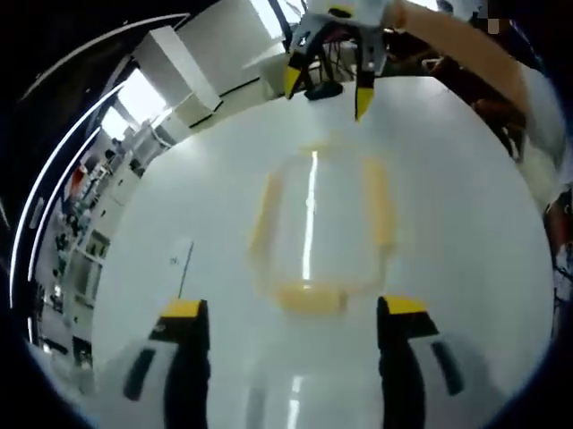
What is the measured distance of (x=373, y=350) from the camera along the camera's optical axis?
121 mm

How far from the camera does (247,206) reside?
0.269m

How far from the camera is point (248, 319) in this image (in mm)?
178

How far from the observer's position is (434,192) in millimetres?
175

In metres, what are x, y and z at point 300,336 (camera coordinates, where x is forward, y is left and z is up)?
(0.152, -0.009, -0.116)

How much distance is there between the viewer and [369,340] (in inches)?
5.07

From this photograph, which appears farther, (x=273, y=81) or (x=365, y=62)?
(x=273, y=81)

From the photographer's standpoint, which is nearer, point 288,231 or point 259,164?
point 288,231

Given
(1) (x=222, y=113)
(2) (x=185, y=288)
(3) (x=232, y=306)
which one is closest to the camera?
(3) (x=232, y=306)

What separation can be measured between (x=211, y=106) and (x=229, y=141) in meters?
3.763

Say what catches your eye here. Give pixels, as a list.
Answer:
- clear storage box [318, 223]

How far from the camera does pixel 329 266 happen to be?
18.1cm

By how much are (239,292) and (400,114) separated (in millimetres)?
381

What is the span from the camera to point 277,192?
10.33 inches

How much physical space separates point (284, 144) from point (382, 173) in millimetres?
184

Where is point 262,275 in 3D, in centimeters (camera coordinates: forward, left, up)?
(20.2, 3.2, -6.9)

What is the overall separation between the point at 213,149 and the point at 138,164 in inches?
84.75

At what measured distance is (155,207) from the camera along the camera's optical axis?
0.404 m
